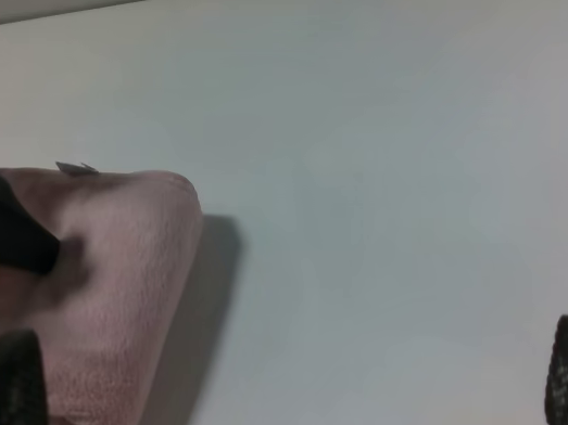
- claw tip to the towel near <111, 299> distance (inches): 10.0
